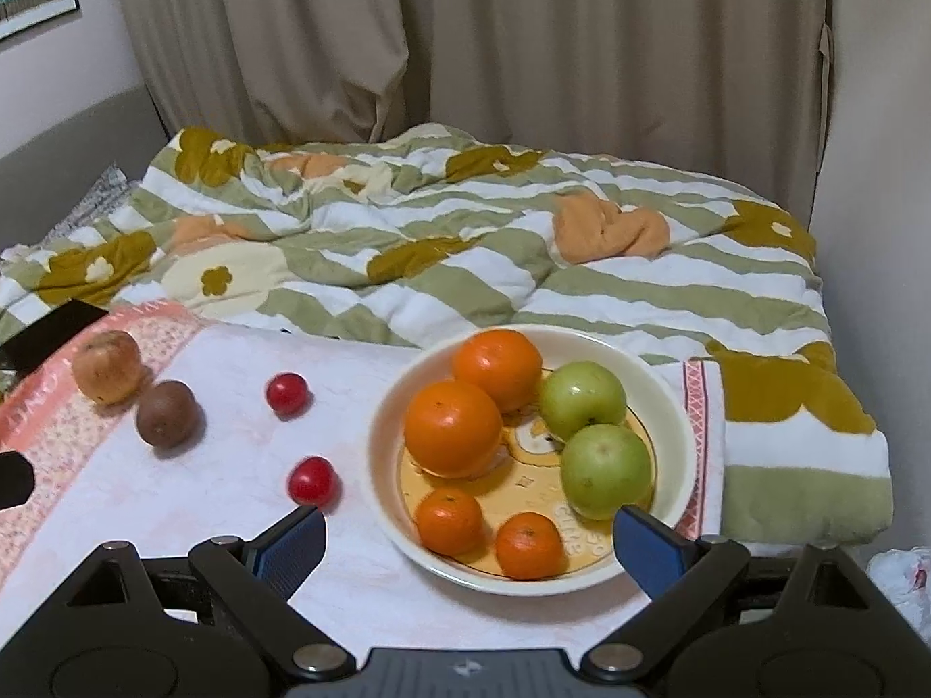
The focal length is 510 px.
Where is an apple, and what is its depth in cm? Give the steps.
Location: (580, 395)
Edge pixels: (540, 412), (621, 384)
Apparent size = sqrt((621 - 540)^2 + (412 - 384)^2) = 86 px
True size ≈ 5.1 cm
Distance from the camera = focal length * true size / apparent size = 510 * 5.1 / 86 = 30.2 cm
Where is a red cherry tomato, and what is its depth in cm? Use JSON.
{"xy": [314, 481], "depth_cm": 29.7}
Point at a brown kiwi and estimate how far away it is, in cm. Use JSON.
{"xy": [167, 413], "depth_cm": 33.2}
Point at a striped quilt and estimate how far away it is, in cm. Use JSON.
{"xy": [738, 288], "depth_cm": 70.9}
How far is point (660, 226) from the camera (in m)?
0.826
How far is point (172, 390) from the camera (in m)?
0.347
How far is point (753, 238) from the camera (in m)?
0.822
